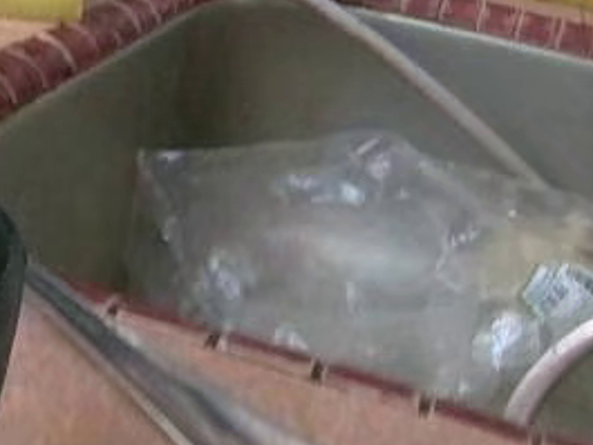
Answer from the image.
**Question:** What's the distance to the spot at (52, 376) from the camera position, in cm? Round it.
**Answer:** ~14 centimetres.

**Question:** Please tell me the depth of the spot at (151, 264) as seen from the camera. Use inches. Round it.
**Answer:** ~15 inches.

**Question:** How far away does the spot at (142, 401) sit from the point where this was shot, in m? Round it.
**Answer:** ~0.14 metres.

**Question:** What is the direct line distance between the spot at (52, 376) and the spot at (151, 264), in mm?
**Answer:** ~242 millimetres.

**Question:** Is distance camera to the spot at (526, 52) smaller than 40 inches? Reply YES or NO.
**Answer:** YES.

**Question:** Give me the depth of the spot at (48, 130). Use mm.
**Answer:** ~287 millimetres.

